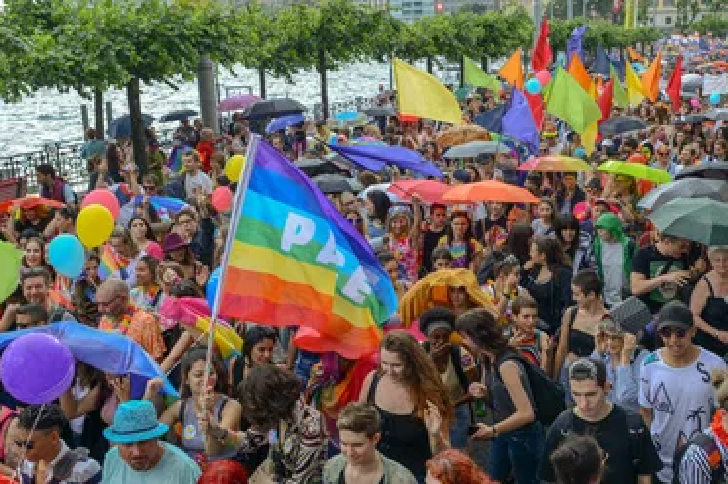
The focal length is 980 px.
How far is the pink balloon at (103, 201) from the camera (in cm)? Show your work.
Endpoints: (82, 200), (119, 210)
Real size ≈ 36.8 cm
Apparent size = √((119 - 82)² + (210 - 200)²) = 38 px
Distance = focal length × real size / apparent size = 980 × 36.8 / 38 = 949.1 cm
